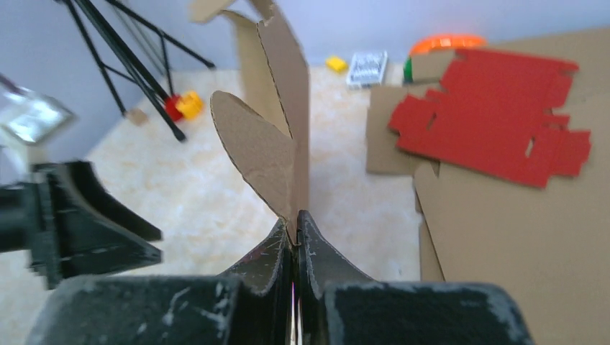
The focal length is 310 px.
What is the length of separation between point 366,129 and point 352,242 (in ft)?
0.585

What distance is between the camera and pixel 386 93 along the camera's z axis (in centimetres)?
50.6

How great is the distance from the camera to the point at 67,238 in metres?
0.252

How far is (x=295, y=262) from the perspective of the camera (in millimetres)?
101

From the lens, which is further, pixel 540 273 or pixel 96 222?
pixel 540 273

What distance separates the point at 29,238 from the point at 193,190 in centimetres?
28.1

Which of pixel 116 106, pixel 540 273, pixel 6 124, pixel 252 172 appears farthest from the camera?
pixel 116 106

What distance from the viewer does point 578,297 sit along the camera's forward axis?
27.7 centimetres

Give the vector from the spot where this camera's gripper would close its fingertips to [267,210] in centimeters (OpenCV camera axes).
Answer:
(-5.2, 3.2, 31.0)

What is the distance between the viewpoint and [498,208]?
0.348 m

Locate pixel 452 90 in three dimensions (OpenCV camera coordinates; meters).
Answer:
(0.220, -0.125, 0.463)

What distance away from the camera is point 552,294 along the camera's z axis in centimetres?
28.3

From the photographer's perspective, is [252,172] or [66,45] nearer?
[252,172]

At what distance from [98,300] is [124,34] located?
2.626ft

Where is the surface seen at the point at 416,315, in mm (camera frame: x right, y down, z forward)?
(11, 14, 32)

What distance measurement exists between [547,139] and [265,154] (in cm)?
40.2

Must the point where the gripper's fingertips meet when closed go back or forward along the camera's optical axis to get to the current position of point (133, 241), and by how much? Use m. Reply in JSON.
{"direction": "forward", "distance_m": 0.130}

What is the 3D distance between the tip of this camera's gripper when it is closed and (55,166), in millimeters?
222

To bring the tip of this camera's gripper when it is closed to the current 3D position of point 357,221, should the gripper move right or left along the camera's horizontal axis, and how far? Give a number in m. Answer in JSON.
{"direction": "right", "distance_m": 0.071}

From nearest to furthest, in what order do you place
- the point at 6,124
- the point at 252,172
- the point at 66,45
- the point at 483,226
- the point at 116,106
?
1. the point at 252,172
2. the point at 6,124
3. the point at 483,226
4. the point at 66,45
5. the point at 116,106

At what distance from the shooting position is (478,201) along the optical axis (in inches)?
14.20

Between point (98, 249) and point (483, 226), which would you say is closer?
point (98, 249)

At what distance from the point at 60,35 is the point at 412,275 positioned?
0.849 m

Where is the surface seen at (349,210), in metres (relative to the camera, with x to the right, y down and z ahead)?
(0.060, 0.048, 0.417)

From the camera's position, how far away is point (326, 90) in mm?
604

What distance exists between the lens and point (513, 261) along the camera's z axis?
31.0 centimetres

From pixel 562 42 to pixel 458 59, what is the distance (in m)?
0.145
